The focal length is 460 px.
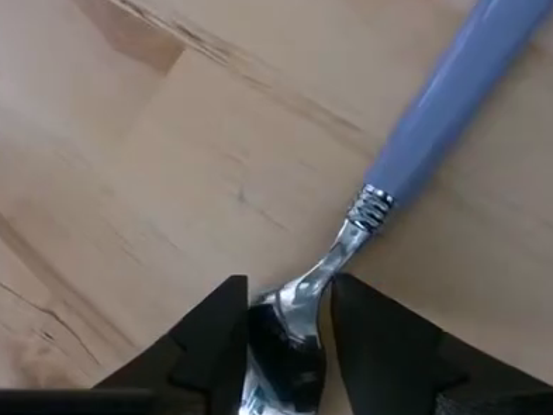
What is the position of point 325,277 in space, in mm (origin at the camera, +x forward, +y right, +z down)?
(104, 11, 16)

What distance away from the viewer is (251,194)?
120mm

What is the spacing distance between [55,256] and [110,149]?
0.036m

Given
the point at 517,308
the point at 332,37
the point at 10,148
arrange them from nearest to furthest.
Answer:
the point at 517,308, the point at 332,37, the point at 10,148

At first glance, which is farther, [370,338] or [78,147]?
[78,147]

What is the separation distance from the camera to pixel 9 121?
147mm

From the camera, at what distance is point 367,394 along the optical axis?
83mm

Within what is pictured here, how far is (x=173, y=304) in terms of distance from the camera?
0.395 feet

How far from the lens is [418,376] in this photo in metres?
0.064

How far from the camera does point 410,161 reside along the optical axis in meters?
0.104

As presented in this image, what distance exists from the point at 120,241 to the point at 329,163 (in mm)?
63

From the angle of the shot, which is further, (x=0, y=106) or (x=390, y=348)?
(x=0, y=106)

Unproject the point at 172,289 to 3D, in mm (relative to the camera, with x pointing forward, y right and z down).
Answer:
(121, -28, 22)

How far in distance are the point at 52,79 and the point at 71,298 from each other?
0.234 feet

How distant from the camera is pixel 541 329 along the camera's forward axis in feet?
0.322

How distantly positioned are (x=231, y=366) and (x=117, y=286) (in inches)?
2.60

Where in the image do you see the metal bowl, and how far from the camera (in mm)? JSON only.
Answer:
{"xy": [276, 369], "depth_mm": 99}

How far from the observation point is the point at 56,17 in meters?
0.149
